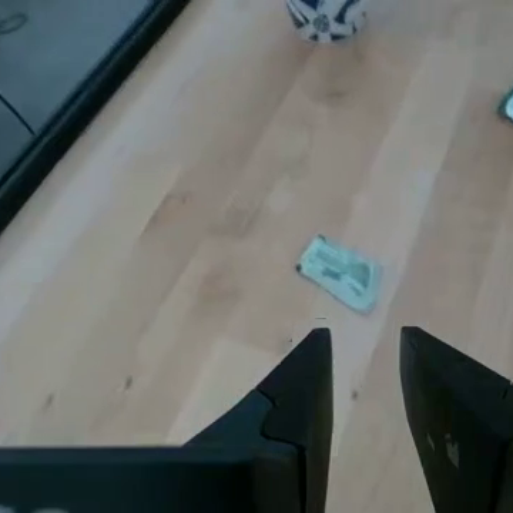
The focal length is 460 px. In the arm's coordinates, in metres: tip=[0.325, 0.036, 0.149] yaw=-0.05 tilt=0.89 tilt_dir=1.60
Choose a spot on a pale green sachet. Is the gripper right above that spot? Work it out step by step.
Pale green sachet: pixel (332, 265)
Going straight down, the gripper lands at: (366, 447)
Gap right in the picture ≈ -0.017 m
Gap up in the picture ≈ 0.111 m
Picture right, in the arm's axes = (cos(yaw), sin(yaw)) = (cos(-0.05), sin(-0.05)) = (0.999, -0.050)
Picture up, in the arm's axes = (-sin(yaw), cos(yaw)) = (0.050, 0.999)
Move = gap right × picture right + gap up × picture up = -0.017 × (0.999, -0.050) + 0.111 × (0.050, 0.999) = (-0.011, 0.112) m
New position = tip + move = (0.325, 0.036) + (-0.011, 0.112) = (0.314, 0.148) m
Length of the move = √((-0.011)² + 0.112²) = 0.113 m
Lined up (within 0.02 m)? 0.113 ≥ 0.02, so no
